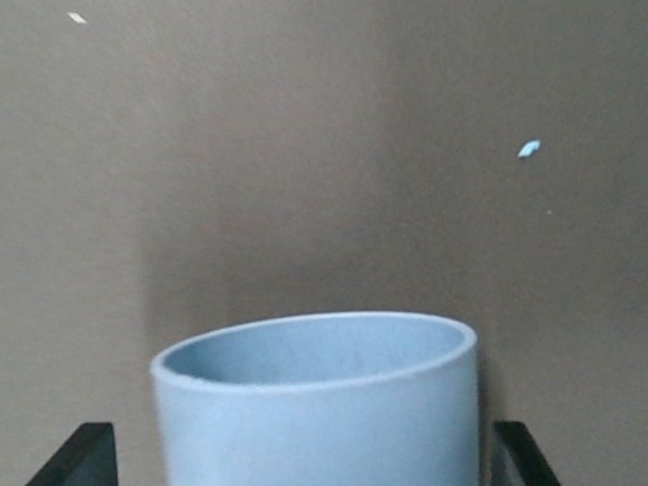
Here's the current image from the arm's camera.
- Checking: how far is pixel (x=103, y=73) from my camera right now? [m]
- The depth is 0.208 m.
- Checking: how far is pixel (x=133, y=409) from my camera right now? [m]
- The depth is 0.203 m.
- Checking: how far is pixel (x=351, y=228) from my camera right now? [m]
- The depth is 0.206 m.
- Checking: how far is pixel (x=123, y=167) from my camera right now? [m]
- The depth is 0.207 m.
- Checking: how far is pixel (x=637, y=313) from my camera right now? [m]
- The depth is 0.205 m.
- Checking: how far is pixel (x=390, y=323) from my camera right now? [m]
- The depth is 0.199 m.
